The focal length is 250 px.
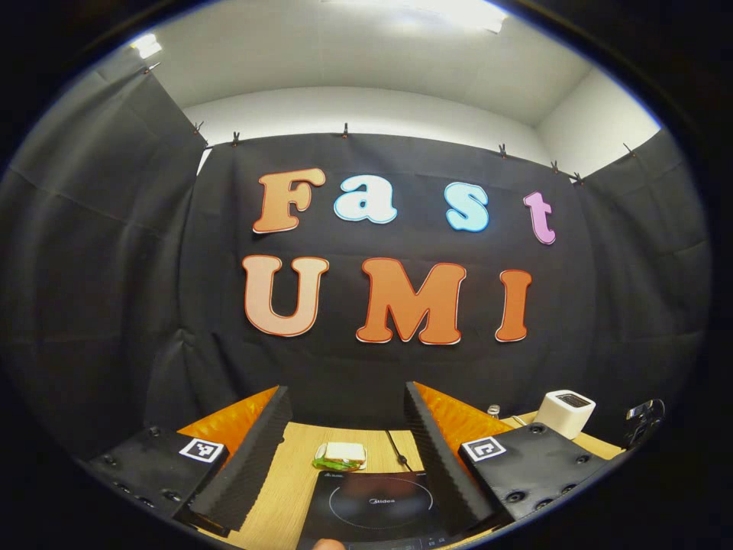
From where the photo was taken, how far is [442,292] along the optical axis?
78.0 centimetres

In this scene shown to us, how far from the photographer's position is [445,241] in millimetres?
820

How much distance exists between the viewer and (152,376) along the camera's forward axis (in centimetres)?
51.7

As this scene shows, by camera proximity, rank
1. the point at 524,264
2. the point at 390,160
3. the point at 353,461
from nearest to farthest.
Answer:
the point at 353,461, the point at 524,264, the point at 390,160

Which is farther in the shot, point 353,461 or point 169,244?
point 169,244

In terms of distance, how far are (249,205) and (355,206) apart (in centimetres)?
41.3

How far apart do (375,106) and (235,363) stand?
1988 millimetres

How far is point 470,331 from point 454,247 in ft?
1.099

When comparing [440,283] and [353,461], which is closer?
[353,461]

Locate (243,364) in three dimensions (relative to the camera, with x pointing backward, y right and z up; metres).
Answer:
(-0.734, -0.423, -0.356)

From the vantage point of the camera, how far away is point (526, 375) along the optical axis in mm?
758

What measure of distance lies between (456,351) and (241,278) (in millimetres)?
793

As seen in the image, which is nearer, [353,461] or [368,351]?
[353,461]

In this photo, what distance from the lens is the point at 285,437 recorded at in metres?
0.585

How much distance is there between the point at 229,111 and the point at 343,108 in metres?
1.143

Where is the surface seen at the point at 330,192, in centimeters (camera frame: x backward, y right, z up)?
(-86.7, -13.0, 34.7)

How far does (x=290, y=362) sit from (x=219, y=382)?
1.041ft

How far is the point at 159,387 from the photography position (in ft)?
1.730

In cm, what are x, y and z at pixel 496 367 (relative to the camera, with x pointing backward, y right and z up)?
(-76.2, 49.0, -38.2)

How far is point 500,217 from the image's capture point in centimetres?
85.8

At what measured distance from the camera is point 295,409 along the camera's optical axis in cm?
71.9

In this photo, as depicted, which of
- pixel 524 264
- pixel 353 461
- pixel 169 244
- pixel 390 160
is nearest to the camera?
pixel 353 461

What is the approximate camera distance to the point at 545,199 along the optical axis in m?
0.885
